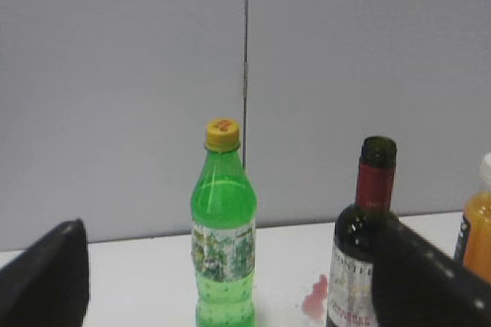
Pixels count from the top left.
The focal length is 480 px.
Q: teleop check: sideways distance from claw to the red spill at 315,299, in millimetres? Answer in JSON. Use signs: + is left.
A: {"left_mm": -98}
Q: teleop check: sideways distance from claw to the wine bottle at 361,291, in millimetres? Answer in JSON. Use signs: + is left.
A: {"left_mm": -114}
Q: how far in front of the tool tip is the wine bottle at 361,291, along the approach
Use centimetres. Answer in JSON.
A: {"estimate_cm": 23.4}
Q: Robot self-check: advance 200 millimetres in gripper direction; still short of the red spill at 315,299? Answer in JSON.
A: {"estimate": true}
